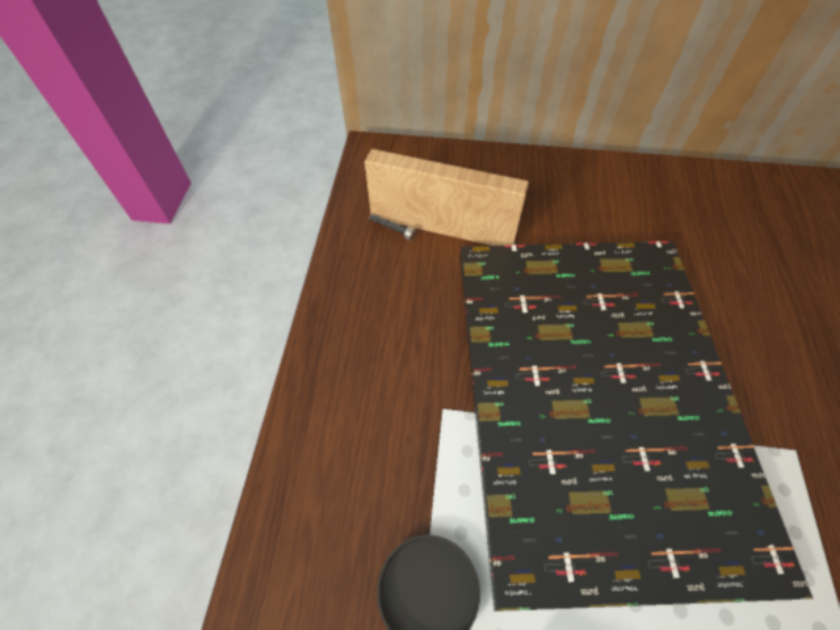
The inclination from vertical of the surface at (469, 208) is 0 degrees.
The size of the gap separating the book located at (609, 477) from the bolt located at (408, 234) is 4 cm.
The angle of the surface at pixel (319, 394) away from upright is 90 degrees.
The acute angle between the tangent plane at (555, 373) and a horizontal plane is 0 degrees.
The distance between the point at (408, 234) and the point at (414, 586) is 25 cm.
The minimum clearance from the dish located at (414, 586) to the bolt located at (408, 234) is 22 cm.
